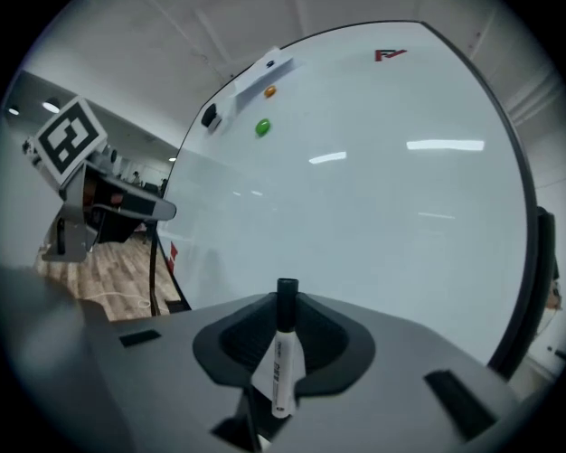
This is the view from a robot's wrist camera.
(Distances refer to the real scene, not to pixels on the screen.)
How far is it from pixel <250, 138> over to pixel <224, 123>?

0.200 metres

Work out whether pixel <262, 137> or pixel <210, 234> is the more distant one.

Pixel <210, 234>

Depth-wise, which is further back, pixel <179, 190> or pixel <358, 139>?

Pixel <179, 190>

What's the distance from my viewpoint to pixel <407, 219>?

0.084 metres

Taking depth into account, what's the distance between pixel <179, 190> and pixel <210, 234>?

0.378 metres

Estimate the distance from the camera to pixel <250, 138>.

0.217 metres

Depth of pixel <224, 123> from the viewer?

0.317 metres

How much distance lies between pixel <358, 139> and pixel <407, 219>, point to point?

0.090 metres

